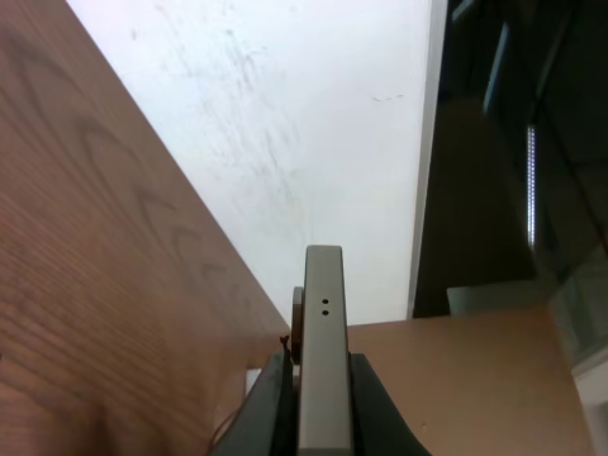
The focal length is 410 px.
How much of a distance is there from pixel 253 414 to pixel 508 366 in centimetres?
121.1

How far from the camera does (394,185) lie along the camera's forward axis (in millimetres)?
665

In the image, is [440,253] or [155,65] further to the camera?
[440,253]

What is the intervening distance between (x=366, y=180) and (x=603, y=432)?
329.0 cm

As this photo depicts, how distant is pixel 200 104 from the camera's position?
0.525 m

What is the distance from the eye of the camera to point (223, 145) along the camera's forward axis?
23.20 inches

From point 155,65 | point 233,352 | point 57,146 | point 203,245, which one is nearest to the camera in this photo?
point 57,146

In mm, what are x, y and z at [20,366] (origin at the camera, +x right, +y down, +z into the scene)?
(-210, 103, 317)

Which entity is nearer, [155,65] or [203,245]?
[155,65]

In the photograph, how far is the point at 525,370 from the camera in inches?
41.88

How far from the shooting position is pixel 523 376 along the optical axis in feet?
3.470

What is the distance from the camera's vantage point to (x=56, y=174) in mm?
375

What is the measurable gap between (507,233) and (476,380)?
452 millimetres

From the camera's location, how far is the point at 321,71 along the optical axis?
1.569ft

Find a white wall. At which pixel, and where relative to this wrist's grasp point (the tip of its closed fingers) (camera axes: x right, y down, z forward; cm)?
(302, 114), offset (-0.7, -18.1, 44.2)

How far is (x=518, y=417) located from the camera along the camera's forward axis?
1014 millimetres

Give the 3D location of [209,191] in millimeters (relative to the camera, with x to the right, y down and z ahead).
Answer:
(-152, -59, 682)

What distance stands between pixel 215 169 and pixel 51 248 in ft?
1.003
